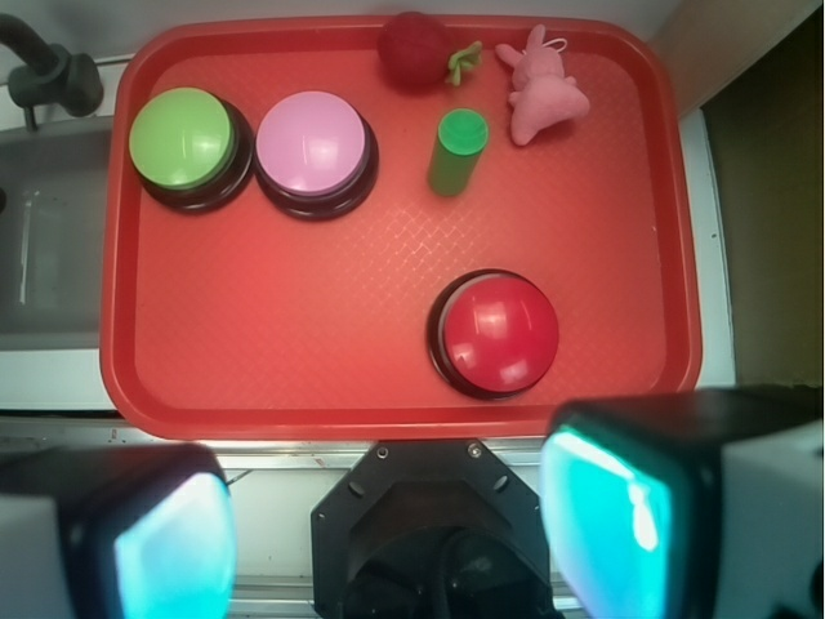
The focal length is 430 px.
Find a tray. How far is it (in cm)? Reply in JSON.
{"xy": [310, 375], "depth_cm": 29.0}
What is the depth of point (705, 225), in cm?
30.4
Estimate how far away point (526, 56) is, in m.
0.292
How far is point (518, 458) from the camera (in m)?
0.284
